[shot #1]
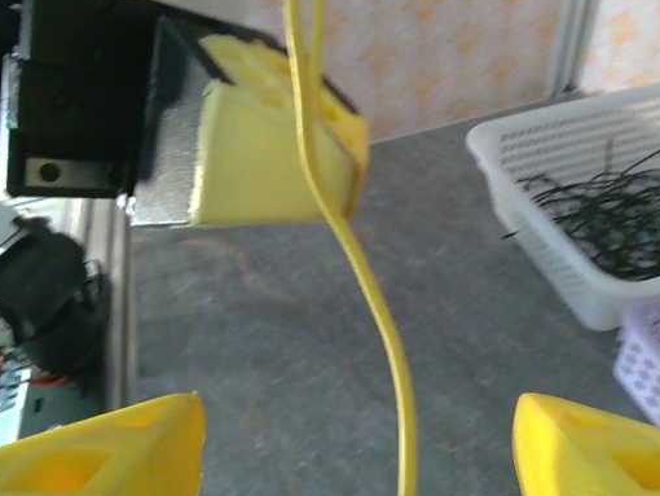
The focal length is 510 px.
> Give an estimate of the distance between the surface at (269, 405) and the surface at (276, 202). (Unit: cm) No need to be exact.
36 cm
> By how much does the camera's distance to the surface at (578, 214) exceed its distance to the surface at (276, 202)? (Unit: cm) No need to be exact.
43 cm
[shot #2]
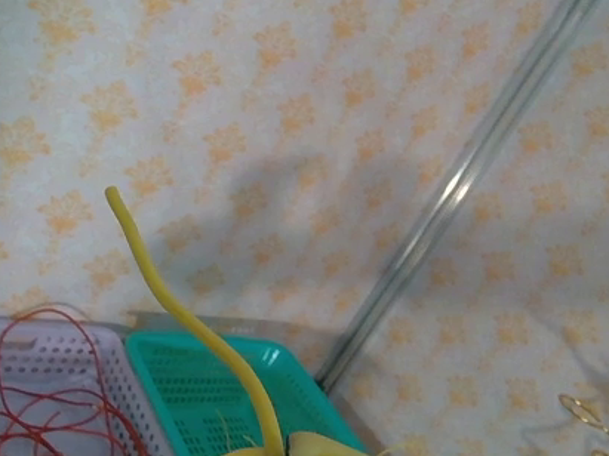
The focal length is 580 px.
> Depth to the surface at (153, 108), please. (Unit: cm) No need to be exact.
59 cm
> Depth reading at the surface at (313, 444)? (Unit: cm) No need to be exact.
9 cm
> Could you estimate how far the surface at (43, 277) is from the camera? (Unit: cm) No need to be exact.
63 cm
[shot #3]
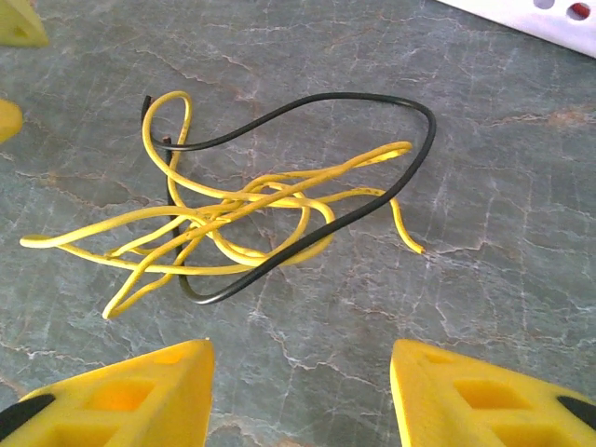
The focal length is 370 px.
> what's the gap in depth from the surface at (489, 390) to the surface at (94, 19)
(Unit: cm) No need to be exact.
19 cm
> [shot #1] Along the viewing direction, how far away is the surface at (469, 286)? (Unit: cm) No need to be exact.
51 cm
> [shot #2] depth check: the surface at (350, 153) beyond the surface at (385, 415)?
No
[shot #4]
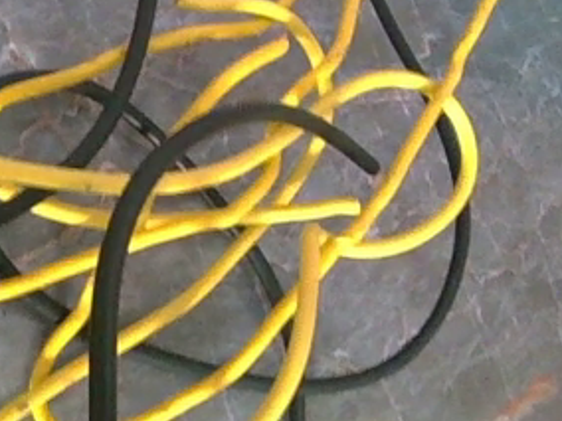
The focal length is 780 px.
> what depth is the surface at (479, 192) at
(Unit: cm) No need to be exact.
21 cm
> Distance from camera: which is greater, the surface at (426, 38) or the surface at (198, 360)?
The surface at (426, 38)
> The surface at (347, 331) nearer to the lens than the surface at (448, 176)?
Yes
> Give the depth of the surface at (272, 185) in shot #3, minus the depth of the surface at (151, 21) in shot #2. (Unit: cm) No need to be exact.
-37 cm
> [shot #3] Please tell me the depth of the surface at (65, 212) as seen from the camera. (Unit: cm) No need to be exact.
20 cm
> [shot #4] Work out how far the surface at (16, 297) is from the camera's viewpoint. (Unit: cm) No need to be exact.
13 cm
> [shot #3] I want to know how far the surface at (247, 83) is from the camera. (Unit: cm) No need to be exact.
21 cm
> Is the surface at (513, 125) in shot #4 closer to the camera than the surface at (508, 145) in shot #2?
Yes
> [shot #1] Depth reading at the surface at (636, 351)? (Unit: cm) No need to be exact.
38 cm
